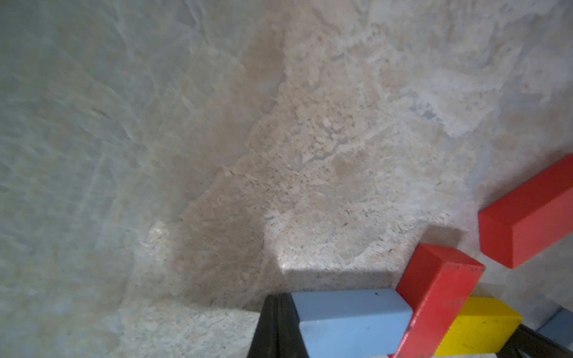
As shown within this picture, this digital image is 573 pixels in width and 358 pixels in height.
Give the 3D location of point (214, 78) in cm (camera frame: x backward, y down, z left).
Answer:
(-6.0, -3.1, 1.9)

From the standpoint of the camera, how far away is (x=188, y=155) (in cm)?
6.5

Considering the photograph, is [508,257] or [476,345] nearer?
[508,257]

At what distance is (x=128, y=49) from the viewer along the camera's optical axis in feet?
0.177

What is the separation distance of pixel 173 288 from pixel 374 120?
0.324 ft

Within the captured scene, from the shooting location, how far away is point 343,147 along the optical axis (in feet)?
0.246

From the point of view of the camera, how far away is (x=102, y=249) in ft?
0.227

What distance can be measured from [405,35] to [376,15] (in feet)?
0.040

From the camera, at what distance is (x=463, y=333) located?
114 millimetres

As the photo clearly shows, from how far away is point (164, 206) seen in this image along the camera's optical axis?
0.226 ft

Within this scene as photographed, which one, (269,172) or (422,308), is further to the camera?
(422,308)

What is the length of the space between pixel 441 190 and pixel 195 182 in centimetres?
10.5

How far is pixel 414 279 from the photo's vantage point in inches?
3.90

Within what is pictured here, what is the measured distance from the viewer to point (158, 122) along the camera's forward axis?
0.061 meters

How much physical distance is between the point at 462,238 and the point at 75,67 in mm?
169

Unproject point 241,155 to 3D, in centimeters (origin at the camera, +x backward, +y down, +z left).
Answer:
(-6.9, -1.0, 1.3)

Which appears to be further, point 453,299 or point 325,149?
point 453,299
